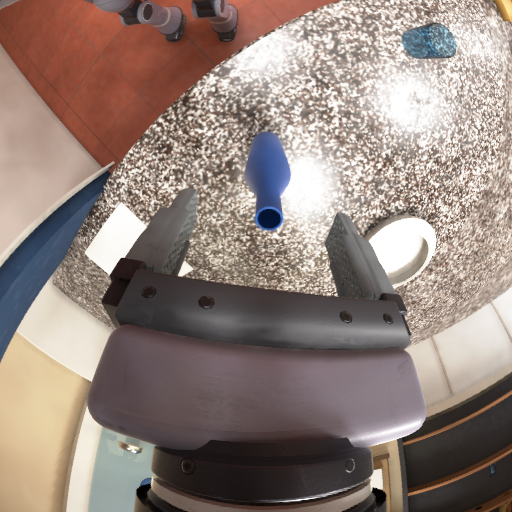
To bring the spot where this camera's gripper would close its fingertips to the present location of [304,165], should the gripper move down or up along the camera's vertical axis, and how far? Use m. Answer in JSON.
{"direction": "up", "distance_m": 0.161}

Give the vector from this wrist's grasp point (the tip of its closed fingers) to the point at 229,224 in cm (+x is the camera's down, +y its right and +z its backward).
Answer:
(-4.9, -7.0, -38.2)

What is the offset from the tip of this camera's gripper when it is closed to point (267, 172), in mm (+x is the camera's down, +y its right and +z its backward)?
(-63, 6, -77)

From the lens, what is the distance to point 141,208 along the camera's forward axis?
50.6 cm

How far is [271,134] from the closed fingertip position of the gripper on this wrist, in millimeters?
292

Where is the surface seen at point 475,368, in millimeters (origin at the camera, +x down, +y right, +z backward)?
(872, 1701, -969)

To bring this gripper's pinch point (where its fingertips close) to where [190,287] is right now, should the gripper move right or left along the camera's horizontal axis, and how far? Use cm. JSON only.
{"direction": "left", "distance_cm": 2.6}

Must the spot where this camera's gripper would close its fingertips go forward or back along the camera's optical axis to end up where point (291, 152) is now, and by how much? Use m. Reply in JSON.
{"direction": "forward", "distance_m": 0.264}

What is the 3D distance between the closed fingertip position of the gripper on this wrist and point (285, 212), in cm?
36.8

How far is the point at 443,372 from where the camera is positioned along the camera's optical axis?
3.796 feet

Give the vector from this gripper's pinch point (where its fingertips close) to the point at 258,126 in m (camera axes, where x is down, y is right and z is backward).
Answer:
(-0.223, -0.002, -0.232)

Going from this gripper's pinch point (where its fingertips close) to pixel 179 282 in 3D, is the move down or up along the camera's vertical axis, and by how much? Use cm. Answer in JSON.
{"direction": "down", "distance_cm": 3.5}

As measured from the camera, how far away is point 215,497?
2.3 centimetres

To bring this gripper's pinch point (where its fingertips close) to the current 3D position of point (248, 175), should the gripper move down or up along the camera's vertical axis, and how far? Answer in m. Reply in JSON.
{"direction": "up", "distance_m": 0.068}

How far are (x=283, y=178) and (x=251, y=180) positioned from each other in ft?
0.12

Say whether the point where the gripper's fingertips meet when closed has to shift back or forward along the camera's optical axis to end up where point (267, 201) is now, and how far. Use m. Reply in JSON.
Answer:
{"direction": "forward", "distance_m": 0.036}

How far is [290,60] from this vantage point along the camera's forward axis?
292 mm

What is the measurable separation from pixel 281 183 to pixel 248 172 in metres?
0.05

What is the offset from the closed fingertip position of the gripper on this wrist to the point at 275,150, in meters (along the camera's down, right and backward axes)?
(-0.110, 0.019, -0.117)

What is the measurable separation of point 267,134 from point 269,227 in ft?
0.83
